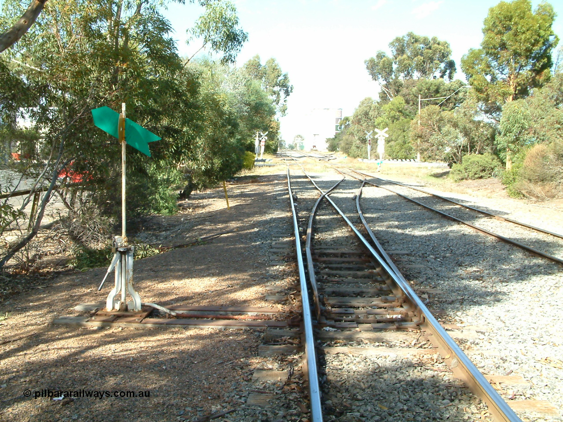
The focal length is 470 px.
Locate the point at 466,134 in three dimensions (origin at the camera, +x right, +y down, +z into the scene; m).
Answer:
(10.96, -4.53, 28.16)

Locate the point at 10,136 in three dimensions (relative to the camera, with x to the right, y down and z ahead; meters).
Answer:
(-4.52, -1.24, 7.91)

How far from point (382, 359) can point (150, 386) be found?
2033mm

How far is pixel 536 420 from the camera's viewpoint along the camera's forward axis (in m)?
3.34

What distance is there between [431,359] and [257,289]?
107 inches

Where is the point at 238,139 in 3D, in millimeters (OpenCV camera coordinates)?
(-2166, -3632, 23938)

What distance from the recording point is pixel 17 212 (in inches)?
262

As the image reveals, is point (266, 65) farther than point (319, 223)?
Yes

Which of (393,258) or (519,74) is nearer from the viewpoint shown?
(393,258)

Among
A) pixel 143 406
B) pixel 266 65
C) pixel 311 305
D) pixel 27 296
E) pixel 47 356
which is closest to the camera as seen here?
pixel 143 406

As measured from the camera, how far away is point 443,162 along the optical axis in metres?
41.7

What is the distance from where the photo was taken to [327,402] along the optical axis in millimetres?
3570

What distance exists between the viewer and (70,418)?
334 centimetres

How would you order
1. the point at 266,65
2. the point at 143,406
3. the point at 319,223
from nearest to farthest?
1. the point at 143,406
2. the point at 319,223
3. the point at 266,65

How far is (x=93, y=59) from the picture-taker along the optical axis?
7.59 meters

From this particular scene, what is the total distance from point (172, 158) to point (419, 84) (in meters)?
63.4

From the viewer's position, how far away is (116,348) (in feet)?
14.9

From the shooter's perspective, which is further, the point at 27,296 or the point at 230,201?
the point at 230,201

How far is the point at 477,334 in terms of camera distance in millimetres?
4848

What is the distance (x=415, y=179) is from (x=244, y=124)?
38.7 feet

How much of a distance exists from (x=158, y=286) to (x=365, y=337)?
321 cm

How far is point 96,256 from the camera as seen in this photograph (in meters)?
8.89

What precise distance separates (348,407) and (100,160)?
6.63 meters
